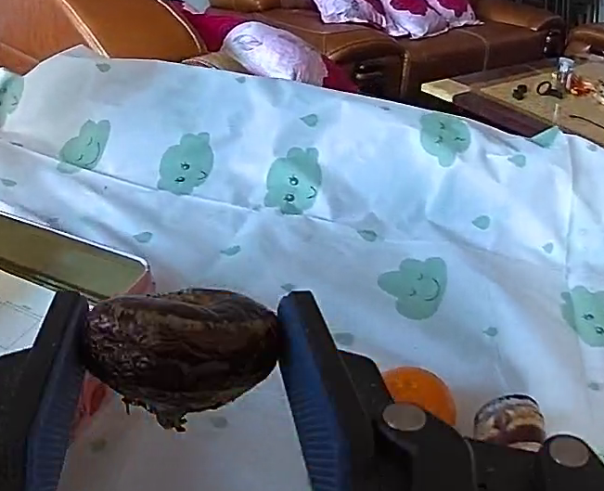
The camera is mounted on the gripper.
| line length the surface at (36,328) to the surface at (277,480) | 0.159 m |
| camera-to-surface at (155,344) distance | 0.103 m |
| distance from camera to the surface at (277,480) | 0.235 m |
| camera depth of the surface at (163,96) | 0.482 m |
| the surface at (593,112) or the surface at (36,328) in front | the surface at (36,328) |
